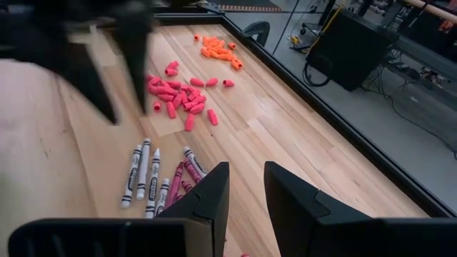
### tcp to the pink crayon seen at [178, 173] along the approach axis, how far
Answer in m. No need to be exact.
0.14 meters.

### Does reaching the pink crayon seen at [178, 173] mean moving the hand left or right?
Left, I think.

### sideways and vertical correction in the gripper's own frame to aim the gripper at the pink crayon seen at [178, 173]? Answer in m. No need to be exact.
Move the gripper 0.07 meters left and 0.09 meters down.

